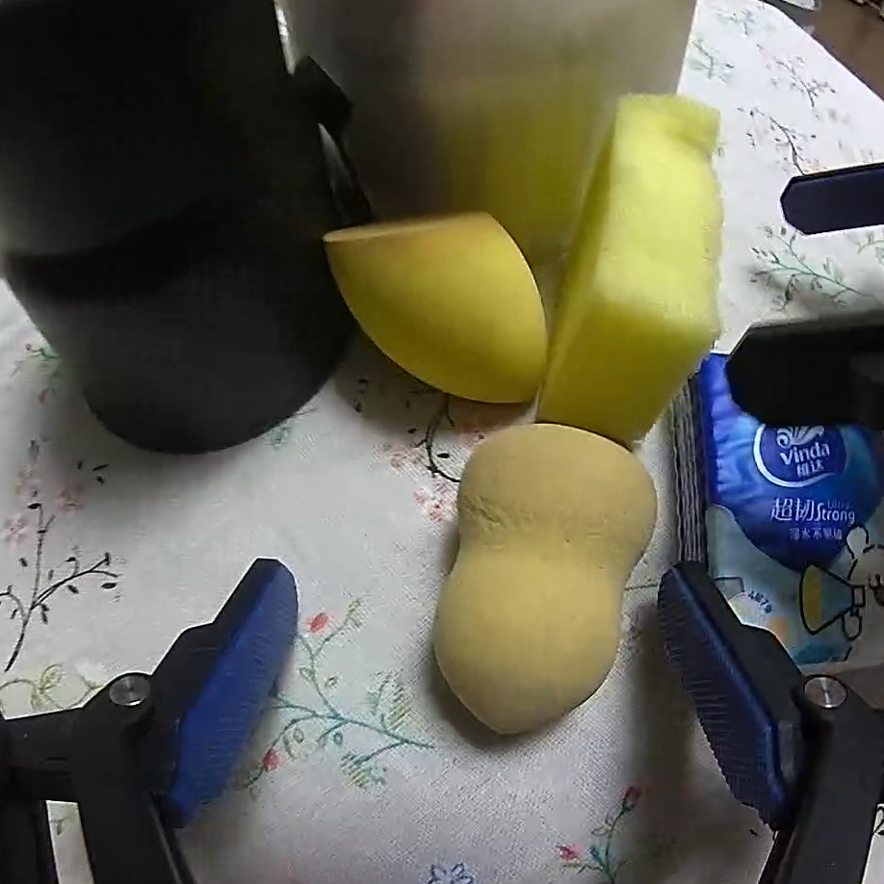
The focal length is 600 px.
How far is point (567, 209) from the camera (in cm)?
15.4
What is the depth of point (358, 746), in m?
0.11
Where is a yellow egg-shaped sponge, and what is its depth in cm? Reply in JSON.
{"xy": [444, 293], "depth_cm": 11.8}
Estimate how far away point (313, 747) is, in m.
0.11
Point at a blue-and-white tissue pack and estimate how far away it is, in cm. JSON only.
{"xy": [787, 514], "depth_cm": 11.1}
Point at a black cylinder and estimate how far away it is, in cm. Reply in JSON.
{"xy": [129, 123], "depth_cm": 7.3}
